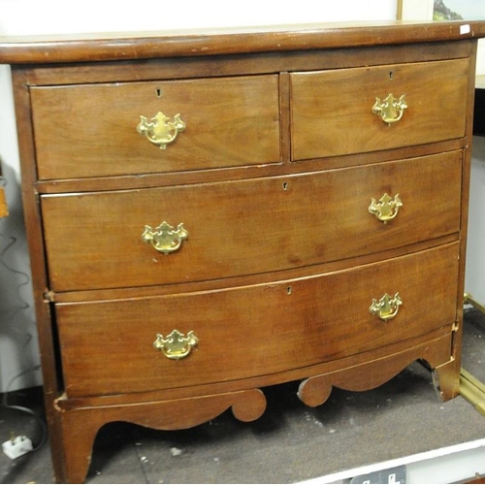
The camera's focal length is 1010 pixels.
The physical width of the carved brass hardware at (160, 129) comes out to 0.1 metres.
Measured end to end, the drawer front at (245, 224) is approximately 0.9 metres.
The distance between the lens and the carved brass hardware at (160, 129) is 2.1 metres.
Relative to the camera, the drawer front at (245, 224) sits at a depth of 2.2 metres.
